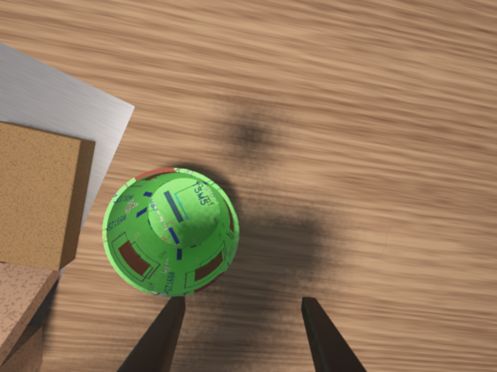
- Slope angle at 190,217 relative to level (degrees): 0 deg
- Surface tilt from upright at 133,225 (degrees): 11 deg
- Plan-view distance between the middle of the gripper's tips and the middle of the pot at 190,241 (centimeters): 4.6 cm
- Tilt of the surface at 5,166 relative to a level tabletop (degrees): 0 deg
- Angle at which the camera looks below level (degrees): 81 deg
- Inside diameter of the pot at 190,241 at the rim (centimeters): 9.7 cm
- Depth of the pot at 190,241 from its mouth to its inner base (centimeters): 7.3 cm
